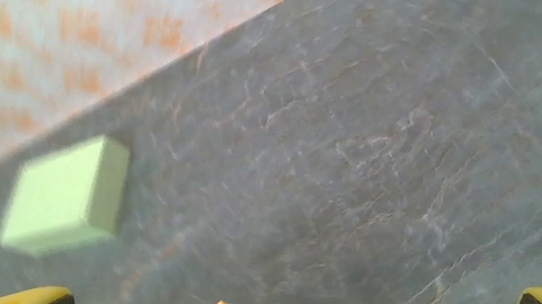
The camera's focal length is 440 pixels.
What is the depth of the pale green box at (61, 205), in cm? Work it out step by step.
Actual size ≈ 12.5 cm
Endpoints: (51, 251), (75, 146)
Size in the image = √((75 − 51)² + (251 − 146)²) = 108 px
Depth = focal length × actual size ÷ size in the image = 440 × 12.5 ÷ 108 = 50.9 cm
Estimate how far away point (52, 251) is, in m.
0.510
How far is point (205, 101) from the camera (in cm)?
49.1
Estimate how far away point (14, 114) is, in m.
0.625
